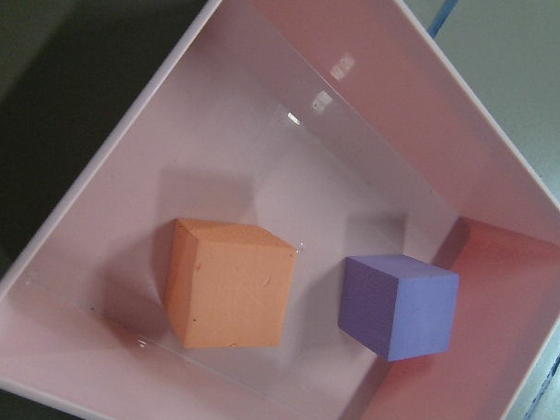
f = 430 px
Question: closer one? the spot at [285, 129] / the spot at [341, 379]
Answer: The spot at [285, 129]

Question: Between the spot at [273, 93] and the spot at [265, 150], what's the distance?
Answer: 40 millimeters

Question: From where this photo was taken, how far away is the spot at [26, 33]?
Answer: 233 millimeters

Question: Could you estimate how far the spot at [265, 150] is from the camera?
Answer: 305 millimeters

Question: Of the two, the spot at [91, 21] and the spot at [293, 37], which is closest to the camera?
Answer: The spot at [91, 21]

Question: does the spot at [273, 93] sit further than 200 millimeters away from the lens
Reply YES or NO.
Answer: YES

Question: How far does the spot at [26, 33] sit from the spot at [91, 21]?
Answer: 35 millimeters

